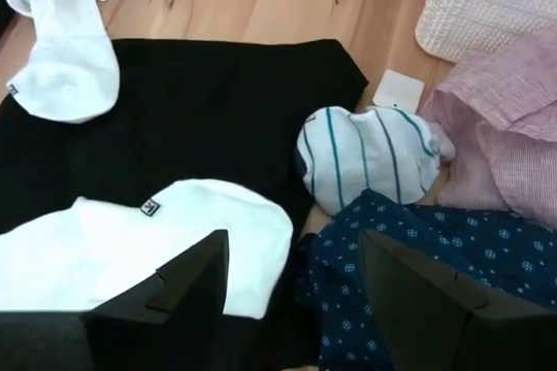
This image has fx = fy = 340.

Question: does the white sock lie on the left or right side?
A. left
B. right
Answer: A.

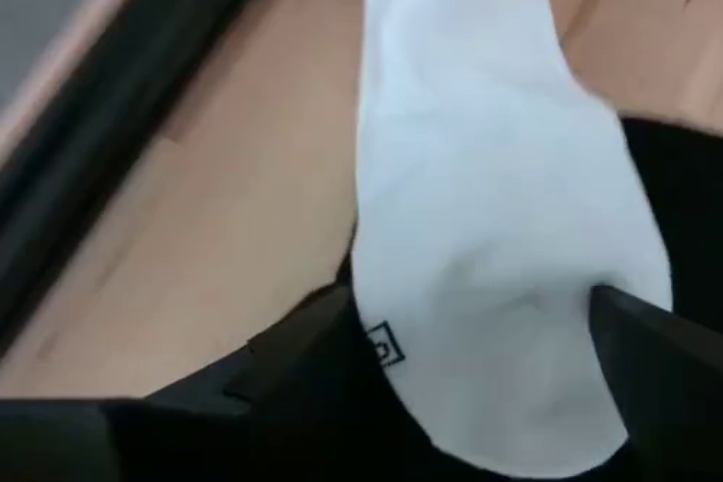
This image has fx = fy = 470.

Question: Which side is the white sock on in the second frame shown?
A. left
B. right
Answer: B.

